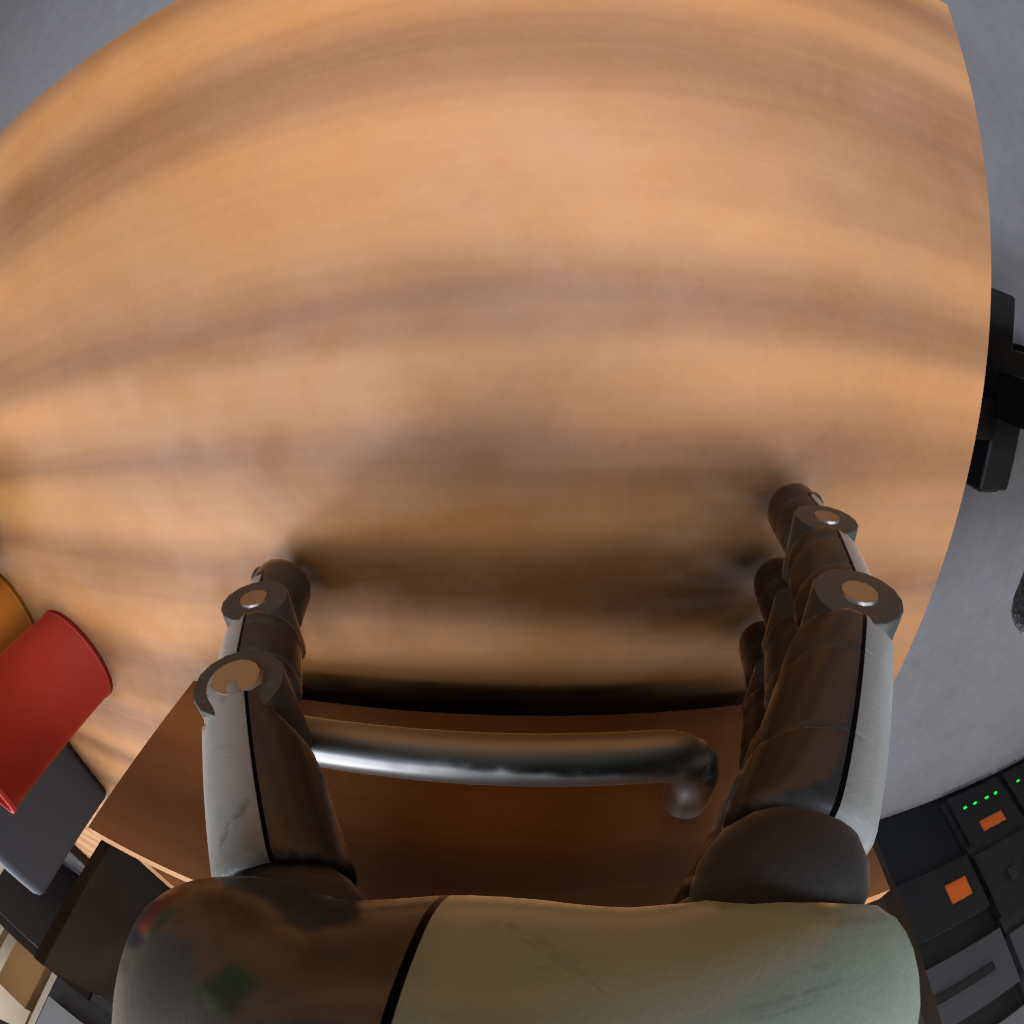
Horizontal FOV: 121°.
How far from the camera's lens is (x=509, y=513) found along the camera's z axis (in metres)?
0.14

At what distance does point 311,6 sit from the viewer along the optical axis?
0.08 metres

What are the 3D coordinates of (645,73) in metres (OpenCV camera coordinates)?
(0.034, -0.112, 0.084)

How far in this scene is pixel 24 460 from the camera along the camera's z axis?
142mm

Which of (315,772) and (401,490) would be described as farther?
(401,490)

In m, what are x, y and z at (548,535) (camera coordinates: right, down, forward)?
(0.010, 0.007, 0.138)

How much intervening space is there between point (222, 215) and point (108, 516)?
0.13m

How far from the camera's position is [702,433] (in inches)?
4.84

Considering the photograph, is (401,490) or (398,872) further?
(401,490)

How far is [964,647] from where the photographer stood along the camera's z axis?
103.2cm

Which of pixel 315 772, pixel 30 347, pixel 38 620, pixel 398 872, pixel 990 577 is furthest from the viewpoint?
pixel 990 577

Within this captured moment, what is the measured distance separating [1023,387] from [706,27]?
1.06m

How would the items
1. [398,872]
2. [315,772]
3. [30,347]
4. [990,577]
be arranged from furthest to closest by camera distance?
[990,577] > [30,347] > [398,872] > [315,772]

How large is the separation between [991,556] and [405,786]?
161.7cm

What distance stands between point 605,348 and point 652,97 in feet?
0.23

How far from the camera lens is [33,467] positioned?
143 mm

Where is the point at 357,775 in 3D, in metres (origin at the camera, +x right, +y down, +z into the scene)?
(-0.046, 0.078, 0.124)

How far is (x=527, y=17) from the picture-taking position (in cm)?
7.9

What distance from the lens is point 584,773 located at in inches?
3.48

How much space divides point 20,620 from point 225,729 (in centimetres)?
26.4

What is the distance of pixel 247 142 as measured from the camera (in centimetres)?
9.5
